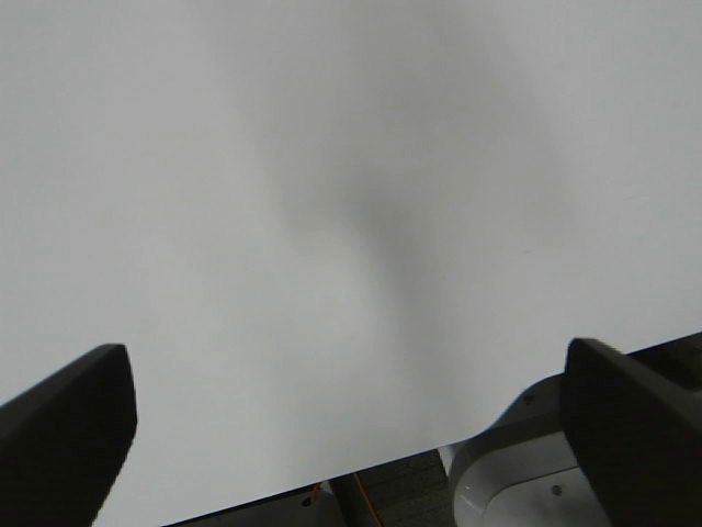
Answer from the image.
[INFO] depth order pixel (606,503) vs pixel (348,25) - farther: pixel (348,25)
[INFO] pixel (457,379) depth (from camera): 30.9 cm
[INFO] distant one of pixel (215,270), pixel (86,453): pixel (215,270)
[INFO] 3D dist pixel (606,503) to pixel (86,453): 9.9 cm
